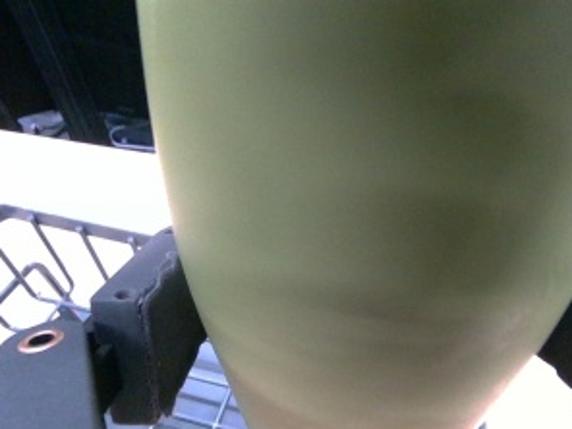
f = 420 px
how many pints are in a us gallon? there are 8 pints in a us gallon.
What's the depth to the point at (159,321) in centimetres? 7.3 centimetres
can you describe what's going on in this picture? a smooth, pale green object is very close to the camera and fills most of the view, so it's hard to say exactly what it is. dark gripper parts show at the lower left, with a wire rack or basket and a bright white surface behind them. the top left corner of the background is dark.
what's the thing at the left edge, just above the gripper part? it looks like part of a dark wire rack or basket.
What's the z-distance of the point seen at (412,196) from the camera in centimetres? 4.4 centimetres
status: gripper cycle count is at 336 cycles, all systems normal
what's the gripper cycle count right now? 336 cycles
